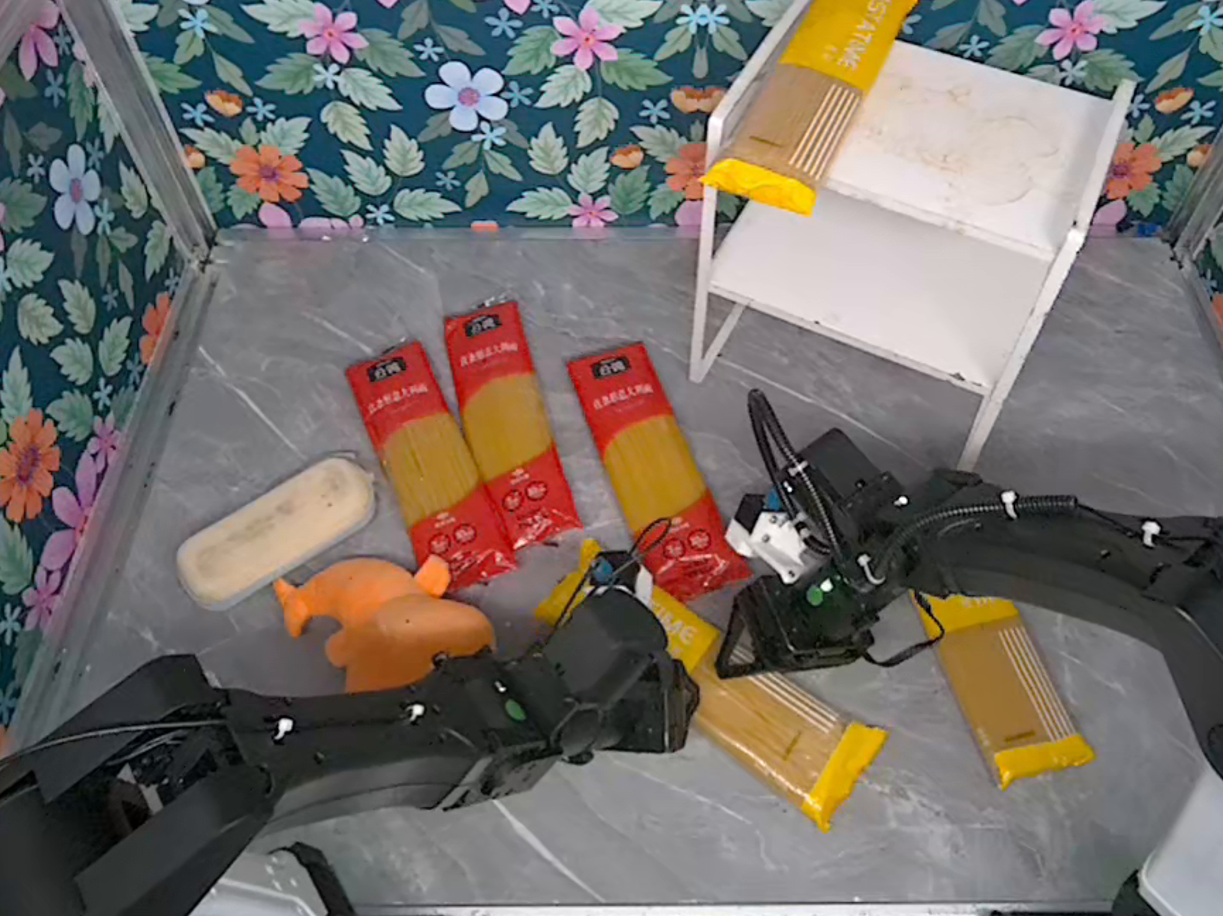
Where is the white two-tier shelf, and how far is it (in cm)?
(956, 197), 80.0 cm
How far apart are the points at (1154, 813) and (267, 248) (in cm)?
107.1
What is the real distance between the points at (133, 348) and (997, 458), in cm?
93.5
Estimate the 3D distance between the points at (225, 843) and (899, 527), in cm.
41.7
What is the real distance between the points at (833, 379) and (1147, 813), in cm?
47.5
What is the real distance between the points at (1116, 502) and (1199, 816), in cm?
46.6
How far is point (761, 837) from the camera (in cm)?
82.1
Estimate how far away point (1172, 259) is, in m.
1.242
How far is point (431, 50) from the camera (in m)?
1.076
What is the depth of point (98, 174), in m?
1.079
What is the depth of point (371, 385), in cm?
107.6
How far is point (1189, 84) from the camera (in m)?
1.112
